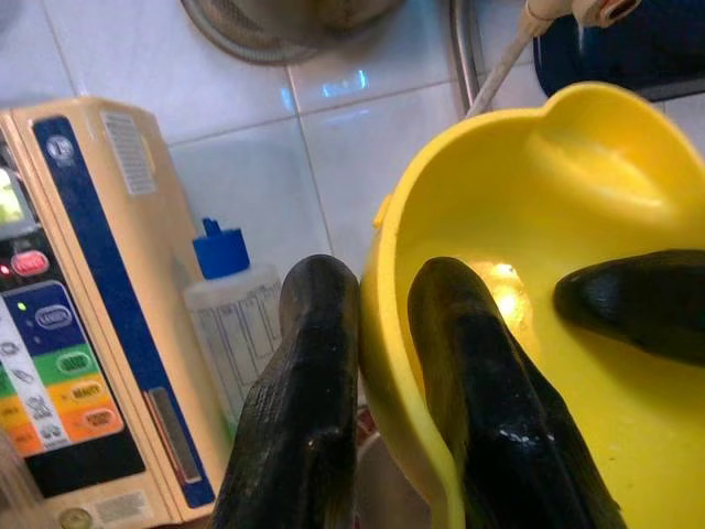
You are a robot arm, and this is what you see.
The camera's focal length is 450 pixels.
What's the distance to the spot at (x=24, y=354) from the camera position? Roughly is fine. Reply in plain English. Roughly 249 millimeters from the viewpoint.
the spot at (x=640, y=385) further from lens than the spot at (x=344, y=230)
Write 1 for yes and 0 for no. 0
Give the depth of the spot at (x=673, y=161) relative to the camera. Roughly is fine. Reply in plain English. Approximately 137 millimeters.
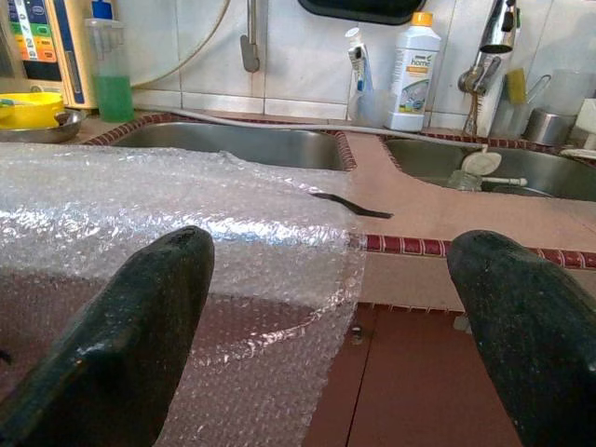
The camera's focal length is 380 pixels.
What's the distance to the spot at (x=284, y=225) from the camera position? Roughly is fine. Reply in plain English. Roughly 345 millimeters from the viewpoint.
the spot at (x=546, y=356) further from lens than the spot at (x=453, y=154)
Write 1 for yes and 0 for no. 0
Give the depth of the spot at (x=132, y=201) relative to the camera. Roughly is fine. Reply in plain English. Approximately 360 millimeters.
